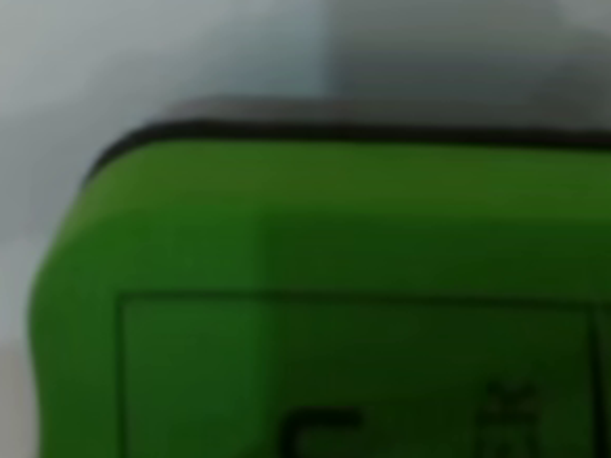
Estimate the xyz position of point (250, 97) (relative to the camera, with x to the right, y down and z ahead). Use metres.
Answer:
(-0.005, -0.012, 0.119)

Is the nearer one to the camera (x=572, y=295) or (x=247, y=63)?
(x=572, y=295)

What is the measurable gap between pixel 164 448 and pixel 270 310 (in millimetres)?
13

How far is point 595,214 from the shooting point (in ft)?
0.30

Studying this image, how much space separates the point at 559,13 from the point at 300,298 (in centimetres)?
4.1

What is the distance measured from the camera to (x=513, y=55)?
116mm

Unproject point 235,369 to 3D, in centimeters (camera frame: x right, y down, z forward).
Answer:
(-0.5, 1.0, 9.2)

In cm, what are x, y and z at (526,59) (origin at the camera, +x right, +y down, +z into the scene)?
(2.0, -1.6, 11.6)

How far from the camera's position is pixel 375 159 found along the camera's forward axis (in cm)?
9.9

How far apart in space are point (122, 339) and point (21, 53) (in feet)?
0.13

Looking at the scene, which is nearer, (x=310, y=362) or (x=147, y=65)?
(x=310, y=362)

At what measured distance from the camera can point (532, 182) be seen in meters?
0.10

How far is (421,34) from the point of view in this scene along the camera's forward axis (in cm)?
11.6

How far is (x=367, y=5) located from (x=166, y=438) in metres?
0.04

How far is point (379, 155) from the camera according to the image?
0.328 feet

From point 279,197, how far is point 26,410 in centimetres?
5.6

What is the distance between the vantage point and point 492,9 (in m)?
0.12

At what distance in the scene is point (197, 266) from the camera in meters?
0.09

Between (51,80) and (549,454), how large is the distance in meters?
0.06

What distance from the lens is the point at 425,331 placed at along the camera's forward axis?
9.1 cm
